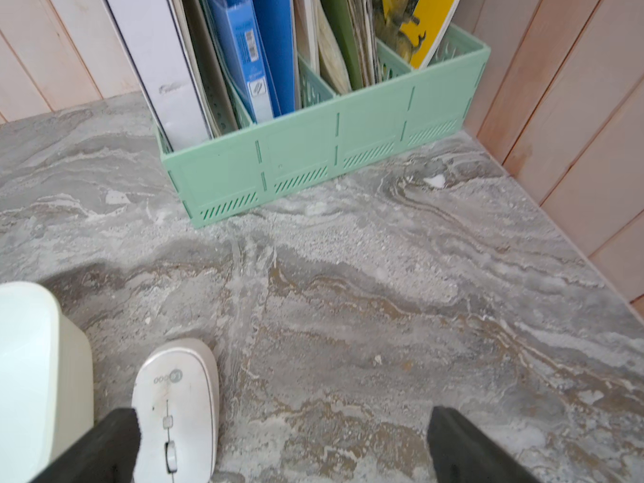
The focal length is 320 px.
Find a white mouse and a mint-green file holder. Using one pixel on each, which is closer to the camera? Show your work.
White mouse: at (175, 392), depth ~ 22.4 cm
Mint-green file holder: at (271, 159), depth ~ 30.7 cm
Compare the depths: 22.4 < 30.7
Closer: white mouse
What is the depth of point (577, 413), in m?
0.219
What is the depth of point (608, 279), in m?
0.318
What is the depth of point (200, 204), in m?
0.317
